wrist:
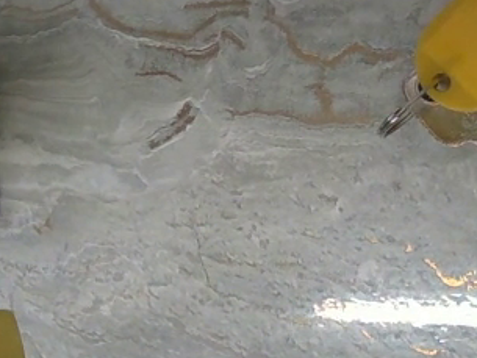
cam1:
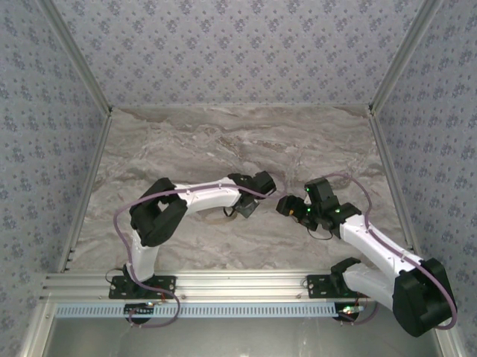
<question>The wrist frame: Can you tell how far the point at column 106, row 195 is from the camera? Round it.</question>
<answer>0.21 m.</answer>
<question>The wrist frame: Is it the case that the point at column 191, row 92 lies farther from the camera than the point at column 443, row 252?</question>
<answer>Yes.</answer>
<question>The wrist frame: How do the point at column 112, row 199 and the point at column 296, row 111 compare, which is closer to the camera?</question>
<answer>The point at column 296, row 111.</answer>
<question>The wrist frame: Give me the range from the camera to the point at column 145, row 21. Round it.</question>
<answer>0.18 m.</answer>
